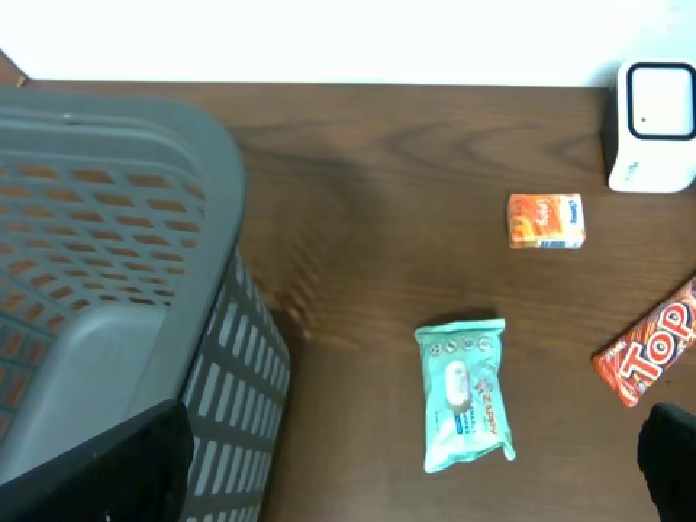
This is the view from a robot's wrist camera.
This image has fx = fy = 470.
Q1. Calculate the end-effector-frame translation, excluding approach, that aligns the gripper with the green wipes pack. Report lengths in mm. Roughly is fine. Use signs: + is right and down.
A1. 49, 227

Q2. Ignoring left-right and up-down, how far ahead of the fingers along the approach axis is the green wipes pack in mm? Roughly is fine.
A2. 221

